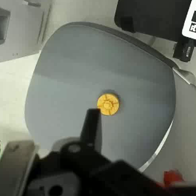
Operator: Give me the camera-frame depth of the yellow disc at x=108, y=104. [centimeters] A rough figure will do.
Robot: 97cm.
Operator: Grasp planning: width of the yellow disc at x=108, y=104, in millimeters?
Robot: Around 78mm across.
